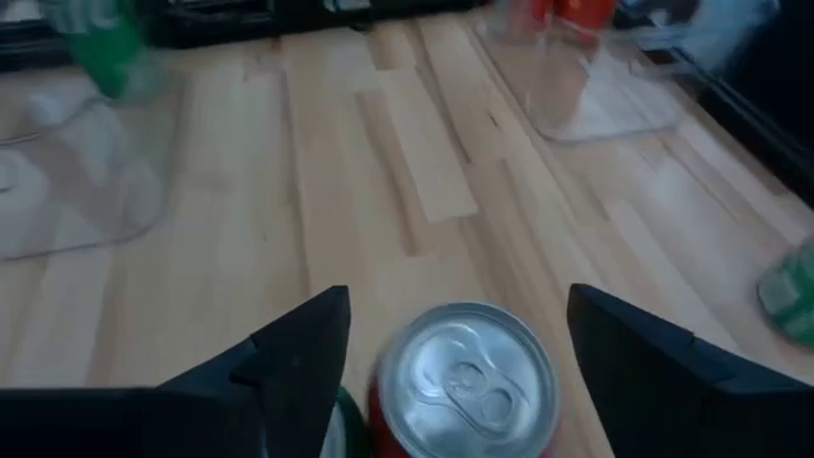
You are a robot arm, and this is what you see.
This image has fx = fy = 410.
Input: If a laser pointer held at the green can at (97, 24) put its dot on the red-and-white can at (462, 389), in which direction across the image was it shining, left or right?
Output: right
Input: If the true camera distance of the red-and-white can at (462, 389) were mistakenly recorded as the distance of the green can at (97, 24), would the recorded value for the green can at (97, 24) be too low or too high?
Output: too low
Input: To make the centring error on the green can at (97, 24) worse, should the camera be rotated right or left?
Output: right
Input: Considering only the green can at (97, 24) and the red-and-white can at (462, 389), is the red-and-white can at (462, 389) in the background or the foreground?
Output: the foreground
